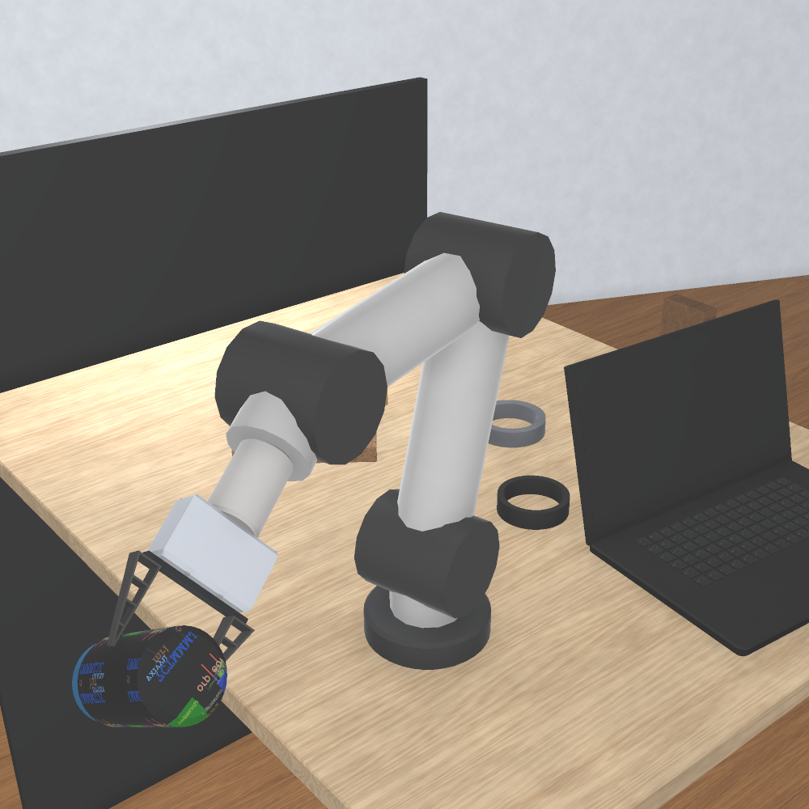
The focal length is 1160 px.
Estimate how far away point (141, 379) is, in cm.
182.4
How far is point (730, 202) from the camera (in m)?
4.48
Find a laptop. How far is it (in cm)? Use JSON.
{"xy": [698, 475], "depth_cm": 147.0}
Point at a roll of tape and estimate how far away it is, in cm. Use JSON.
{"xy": [533, 515], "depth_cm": 142.9}
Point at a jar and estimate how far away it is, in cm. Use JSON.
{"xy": [151, 679], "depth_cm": 82.4}
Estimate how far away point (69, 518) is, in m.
1.47
